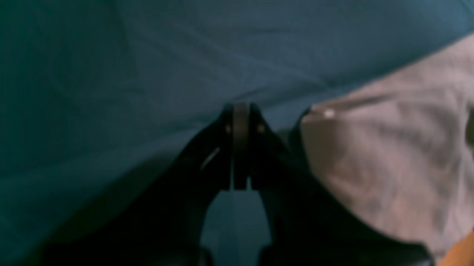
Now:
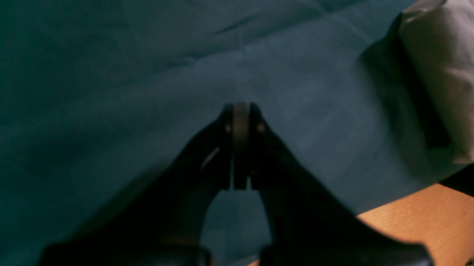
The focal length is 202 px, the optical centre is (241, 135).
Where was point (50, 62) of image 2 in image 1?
[66, 119]
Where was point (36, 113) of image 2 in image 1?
[48, 165]
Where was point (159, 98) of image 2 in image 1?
[167, 157]
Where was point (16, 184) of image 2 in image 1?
[23, 228]
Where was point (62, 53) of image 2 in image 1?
[78, 112]
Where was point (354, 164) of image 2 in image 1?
hidden
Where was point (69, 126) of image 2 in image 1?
[78, 178]
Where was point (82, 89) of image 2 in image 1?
[94, 145]
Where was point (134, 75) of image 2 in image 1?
[145, 135]
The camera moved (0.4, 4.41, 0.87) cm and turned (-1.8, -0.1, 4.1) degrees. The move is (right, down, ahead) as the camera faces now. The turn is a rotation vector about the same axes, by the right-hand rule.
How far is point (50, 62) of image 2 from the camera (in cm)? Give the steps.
Match in image 1: (66, 119)
Lens distortion: small
Without the rotation = (66, 119) rotated by (1.8, 0.1, -4.1) degrees = (65, 125)
Shift in y = 125 - 62 = 63 px
Pixels from centre = 125 - 135 = -10 px
Depth = (focal length × move down - pixels from centre × move ahead) / shift = (202 × 4.41 - (-10) × 0.87) / 63 = (890.82 - (-8.7)) / 63 = 899.52 / 63 = 14.3 cm
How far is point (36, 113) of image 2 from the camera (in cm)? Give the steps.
Match in image 1: (48, 165)
Lens distortion: small
Without the rotation = (48, 165) rotated by (1.8, 0.1, -4.1) degrees = (52, 172)
Shift in y = 172 - 113 = 59 px
Pixels from centre = 172 - 135 = 37 px
Depth = (focal length × move down - pixels from centre × move ahead) / shift = (202 × 4.41 - 37 × 0.87) / 59 = (890.82 - 32.19) / 59 = 858.63 / 59 = 14.6 cm
